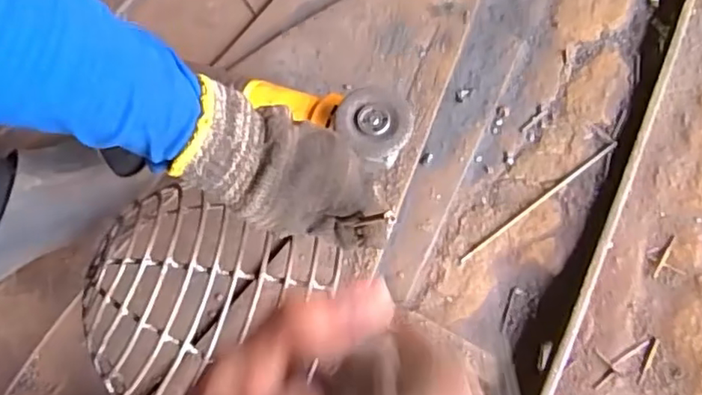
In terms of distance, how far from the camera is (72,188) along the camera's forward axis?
0.560m

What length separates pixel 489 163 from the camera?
66.1 cm

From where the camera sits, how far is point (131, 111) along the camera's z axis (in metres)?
0.349

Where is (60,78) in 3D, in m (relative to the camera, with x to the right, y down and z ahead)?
(-0.155, -0.063, 0.318)

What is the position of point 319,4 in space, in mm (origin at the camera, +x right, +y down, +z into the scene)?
(-37, -229, 708)

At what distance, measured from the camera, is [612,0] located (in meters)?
0.716

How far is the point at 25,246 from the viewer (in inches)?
22.10

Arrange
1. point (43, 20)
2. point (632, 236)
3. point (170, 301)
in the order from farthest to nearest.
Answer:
point (632, 236) > point (170, 301) > point (43, 20)

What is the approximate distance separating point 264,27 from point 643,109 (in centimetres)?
44.2

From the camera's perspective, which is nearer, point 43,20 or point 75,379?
point 43,20

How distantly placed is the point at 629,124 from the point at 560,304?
0.220 meters

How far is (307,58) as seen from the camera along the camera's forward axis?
2.216 feet

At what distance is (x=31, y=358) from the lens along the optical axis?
582mm

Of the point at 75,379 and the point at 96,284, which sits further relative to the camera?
the point at 75,379

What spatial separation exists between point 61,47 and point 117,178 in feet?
0.919

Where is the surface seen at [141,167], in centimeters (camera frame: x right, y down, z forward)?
(-20.4, -2.9, 58.2)

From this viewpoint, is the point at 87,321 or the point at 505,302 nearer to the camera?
the point at 87,321

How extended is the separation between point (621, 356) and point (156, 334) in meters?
0.458

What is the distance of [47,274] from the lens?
60.9 centimetres

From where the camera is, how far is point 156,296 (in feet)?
1.634

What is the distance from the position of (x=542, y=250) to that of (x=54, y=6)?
502mm

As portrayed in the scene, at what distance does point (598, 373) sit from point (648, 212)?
0.618 ft

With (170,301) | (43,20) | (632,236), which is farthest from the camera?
(632,236)
